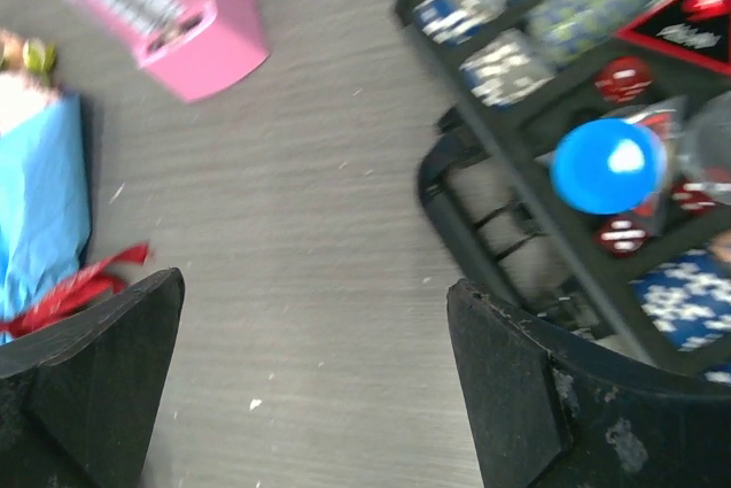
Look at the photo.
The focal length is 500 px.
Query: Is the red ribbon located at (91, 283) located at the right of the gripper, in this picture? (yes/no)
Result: No.
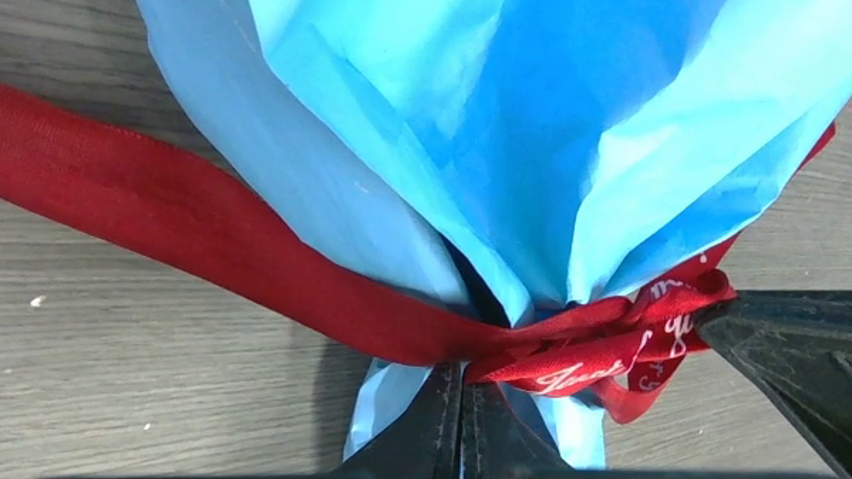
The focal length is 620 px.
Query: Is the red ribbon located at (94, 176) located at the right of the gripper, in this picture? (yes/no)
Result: No.
